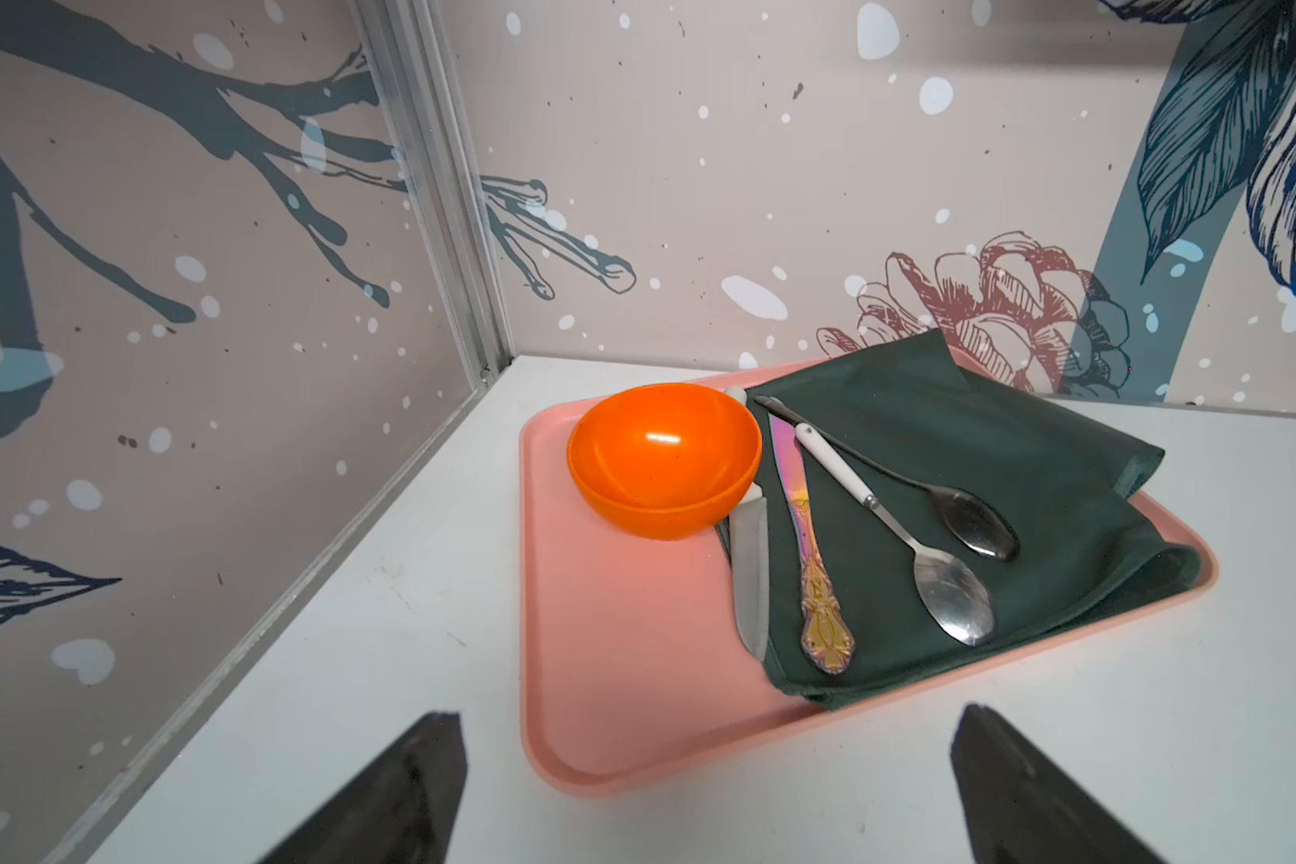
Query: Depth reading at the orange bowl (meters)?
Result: 0.330
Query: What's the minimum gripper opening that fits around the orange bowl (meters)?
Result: 0.109
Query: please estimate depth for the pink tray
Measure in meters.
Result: 0.261
